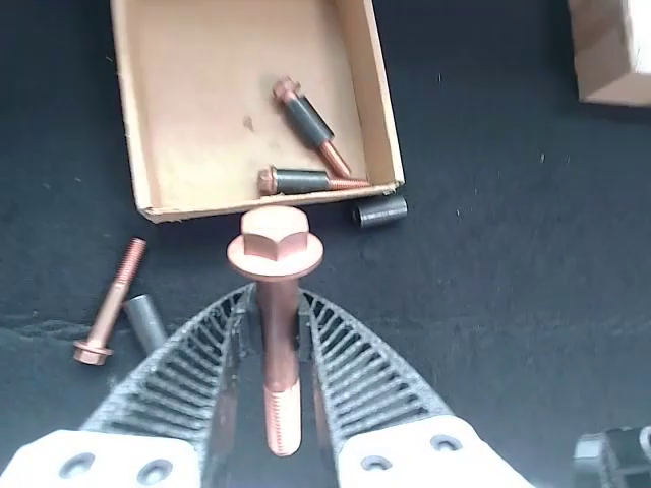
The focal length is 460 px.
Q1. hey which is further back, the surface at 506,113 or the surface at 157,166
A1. The surface at 506,113

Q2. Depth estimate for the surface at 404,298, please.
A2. Around 32.1 centimetres

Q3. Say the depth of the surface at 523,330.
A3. Around 32.8 centimetres

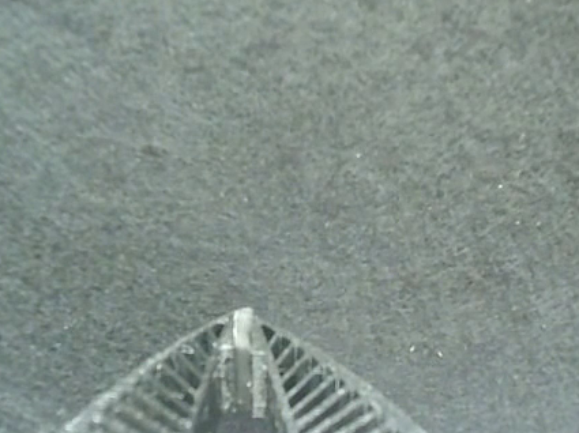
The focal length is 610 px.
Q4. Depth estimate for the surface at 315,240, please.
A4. Around 16.3 centimetres

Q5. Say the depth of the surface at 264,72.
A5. Around 17.2 centimetres

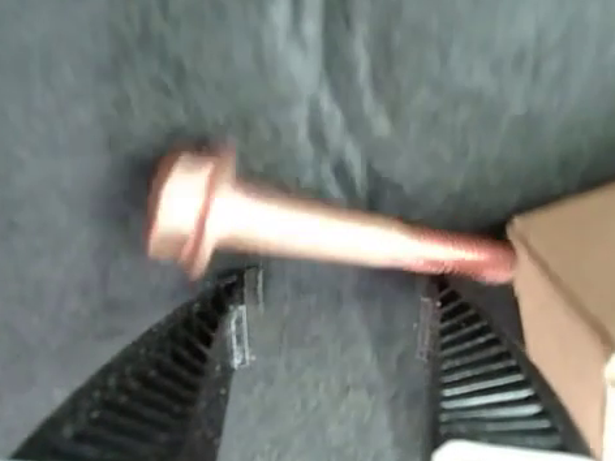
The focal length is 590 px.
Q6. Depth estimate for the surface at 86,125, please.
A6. Around 11.2 centimetres

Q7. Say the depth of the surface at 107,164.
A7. Around 11.5 centimetres

